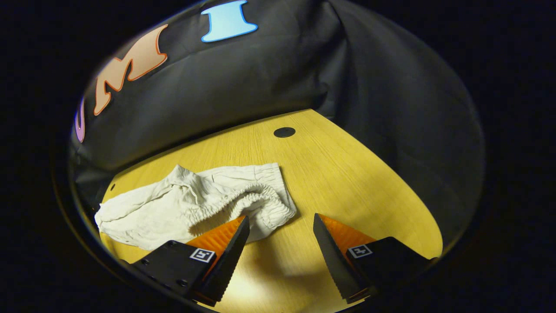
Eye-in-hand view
Ranking the spot at (246, 67) and the spot at (231, 177) by depth, the farther comes out as the spot at (246, 67).
A straight line from the spot at (246, 67) to the spot at (231, 177) would be 325 mm long.
The spot at (272, 168) appears at a camera distance of 224 mm.
